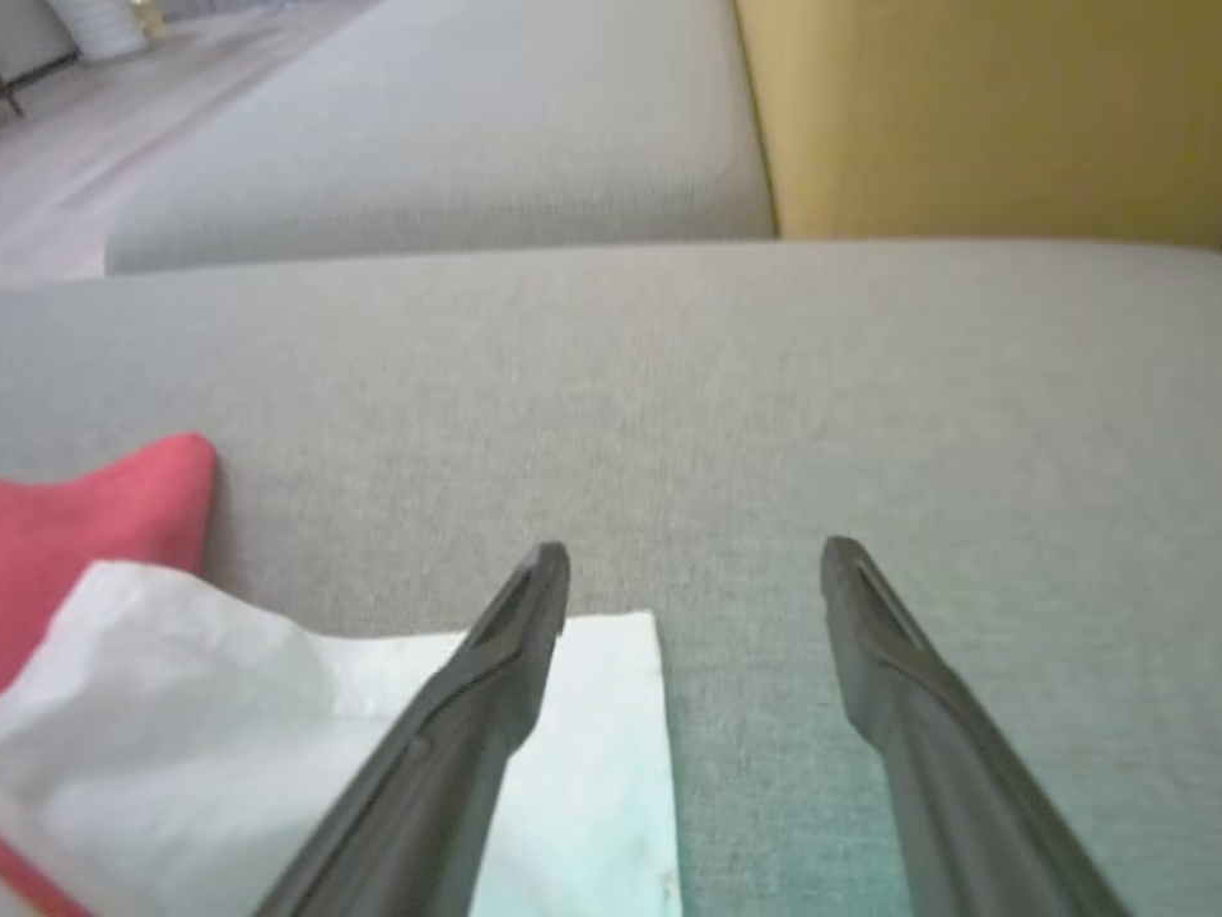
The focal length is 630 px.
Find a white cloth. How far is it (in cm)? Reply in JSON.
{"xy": [155, 762], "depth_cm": 10.7}
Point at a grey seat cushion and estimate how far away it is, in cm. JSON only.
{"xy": [489, 122], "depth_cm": 50.1}
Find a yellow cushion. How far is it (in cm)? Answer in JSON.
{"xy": [970, 116], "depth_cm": 36.4}
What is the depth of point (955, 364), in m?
0.241
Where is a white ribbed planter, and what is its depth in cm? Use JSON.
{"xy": [105, 46], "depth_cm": 239.0}
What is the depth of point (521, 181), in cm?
46.5
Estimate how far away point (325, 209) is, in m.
0.468
